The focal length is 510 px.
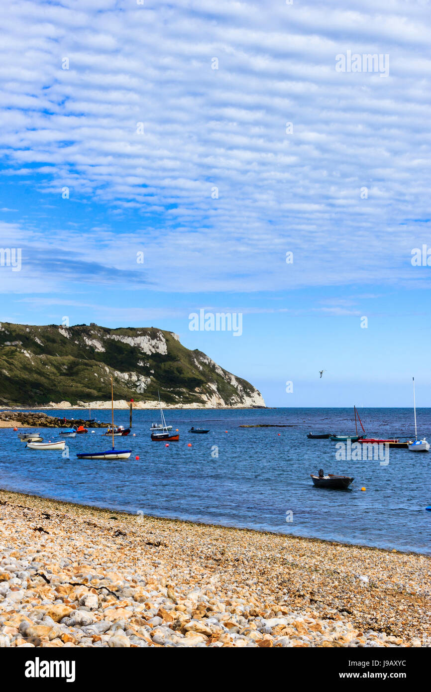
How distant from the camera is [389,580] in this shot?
18.5 metres

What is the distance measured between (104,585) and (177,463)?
52.7 metres

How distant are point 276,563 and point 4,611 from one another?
497 inches

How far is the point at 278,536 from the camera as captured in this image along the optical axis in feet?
87.1

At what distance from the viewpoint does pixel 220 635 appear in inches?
372

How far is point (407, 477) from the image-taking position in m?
53.5

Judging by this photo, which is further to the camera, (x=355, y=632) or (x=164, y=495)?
(x=164, y=495)

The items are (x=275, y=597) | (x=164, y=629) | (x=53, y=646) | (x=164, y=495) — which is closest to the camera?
(x=53, y=646)

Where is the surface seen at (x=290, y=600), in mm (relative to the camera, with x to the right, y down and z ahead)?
(2201, 7465, 14898)

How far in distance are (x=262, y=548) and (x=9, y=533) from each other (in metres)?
10.9

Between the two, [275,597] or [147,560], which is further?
[147,560]

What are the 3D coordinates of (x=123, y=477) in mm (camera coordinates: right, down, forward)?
(-9190, 13125, 50750)

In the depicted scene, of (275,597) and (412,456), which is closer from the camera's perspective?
(275,597)

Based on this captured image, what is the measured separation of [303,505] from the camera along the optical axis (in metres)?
36.2

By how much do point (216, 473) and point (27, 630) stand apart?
46.5 meters

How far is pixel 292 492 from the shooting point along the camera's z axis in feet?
137

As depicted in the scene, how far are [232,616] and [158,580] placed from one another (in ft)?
12.5

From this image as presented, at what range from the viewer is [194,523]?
2947 cm

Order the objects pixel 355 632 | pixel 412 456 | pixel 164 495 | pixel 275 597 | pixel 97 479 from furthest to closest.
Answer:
pixel 412 456
pixel 97 479
pixel 164 495
pixel 275 597
pixel 355 632

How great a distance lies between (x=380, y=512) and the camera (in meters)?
34.2

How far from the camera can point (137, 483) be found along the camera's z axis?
46438 millimetres

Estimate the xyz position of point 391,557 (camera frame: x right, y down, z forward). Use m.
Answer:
(7.87, 9.45, 22.67)

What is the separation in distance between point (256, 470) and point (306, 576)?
39858 millimetres
